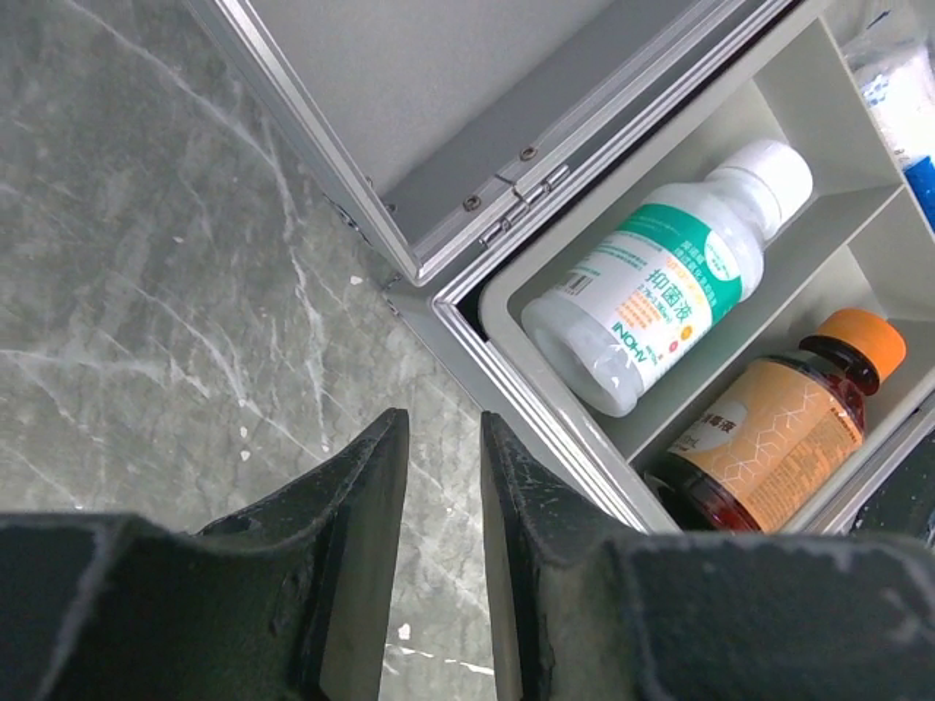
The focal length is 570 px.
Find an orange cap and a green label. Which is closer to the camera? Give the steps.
Orange cap: at (864, 343), depth: about 20.1 cm
Green label: at (684, 237), depth: about 16.7 cm
Depths: 16.7 < 20.1
Closer: green label
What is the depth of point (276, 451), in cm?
26.1
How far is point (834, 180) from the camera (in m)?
0.216
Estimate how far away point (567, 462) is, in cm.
16.8
